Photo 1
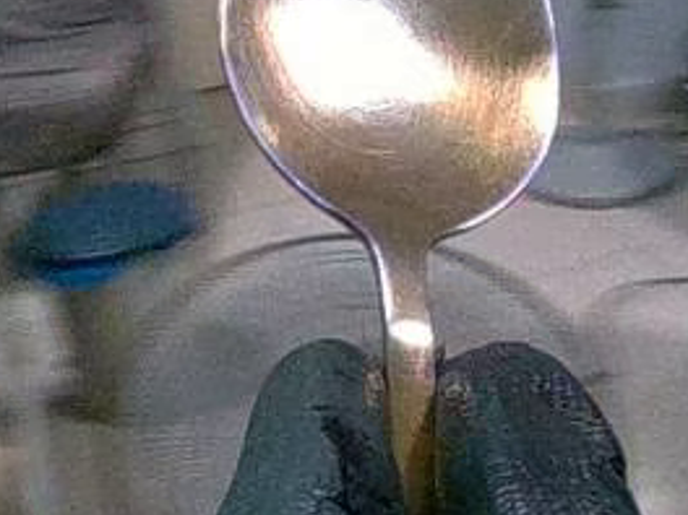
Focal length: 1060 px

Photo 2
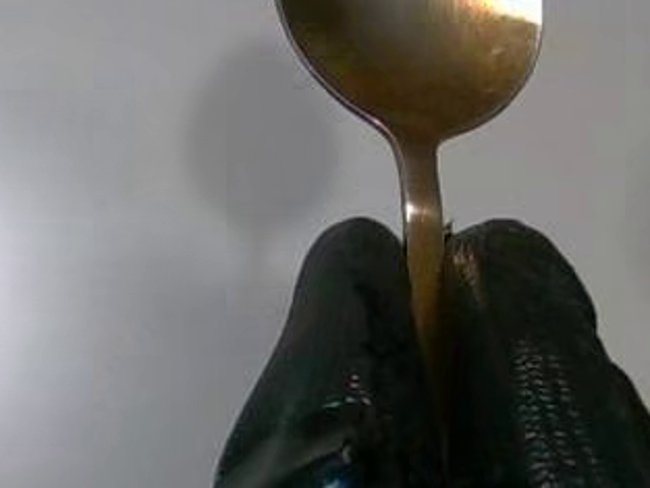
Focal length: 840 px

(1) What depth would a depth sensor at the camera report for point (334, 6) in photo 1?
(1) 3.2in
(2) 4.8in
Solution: 2
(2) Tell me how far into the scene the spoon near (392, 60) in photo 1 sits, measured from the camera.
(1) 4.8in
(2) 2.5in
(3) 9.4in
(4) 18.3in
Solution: 1
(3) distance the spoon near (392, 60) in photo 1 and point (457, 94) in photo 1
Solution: 0.3in
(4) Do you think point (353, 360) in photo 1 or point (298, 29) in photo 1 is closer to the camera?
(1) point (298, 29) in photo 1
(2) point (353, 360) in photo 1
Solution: 2
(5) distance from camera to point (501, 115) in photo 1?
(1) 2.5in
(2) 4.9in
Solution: 2
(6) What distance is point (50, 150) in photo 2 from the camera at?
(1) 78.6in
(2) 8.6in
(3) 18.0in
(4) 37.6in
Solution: 2
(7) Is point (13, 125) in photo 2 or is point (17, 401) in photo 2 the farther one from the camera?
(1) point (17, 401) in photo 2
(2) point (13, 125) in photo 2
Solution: 2
